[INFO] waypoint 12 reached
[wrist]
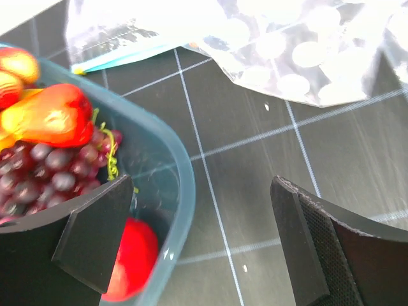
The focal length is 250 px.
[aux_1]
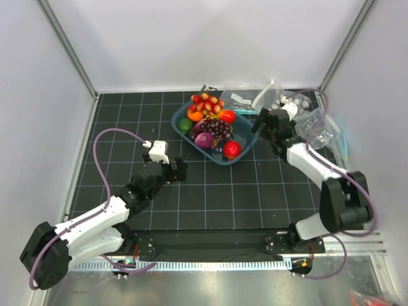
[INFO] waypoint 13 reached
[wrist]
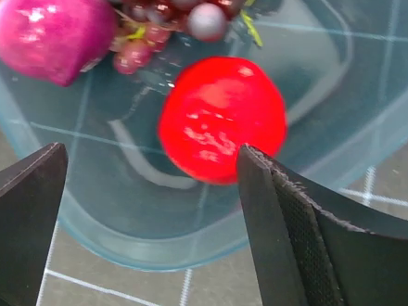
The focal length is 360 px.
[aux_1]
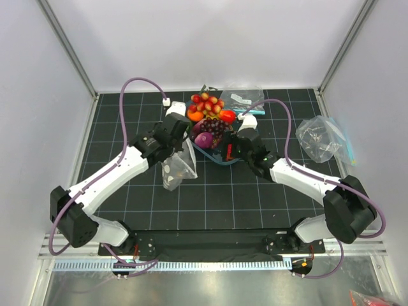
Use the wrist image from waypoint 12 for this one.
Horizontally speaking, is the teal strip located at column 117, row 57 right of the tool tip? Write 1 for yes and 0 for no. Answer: 0
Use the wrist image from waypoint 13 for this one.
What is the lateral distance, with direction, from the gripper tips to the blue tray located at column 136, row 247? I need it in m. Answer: 0.007 to the left
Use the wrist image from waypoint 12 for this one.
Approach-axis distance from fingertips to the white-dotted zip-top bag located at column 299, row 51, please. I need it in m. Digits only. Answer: 0.173
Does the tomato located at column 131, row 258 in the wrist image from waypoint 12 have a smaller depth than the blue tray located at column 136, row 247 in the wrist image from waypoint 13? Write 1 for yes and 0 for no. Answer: 0
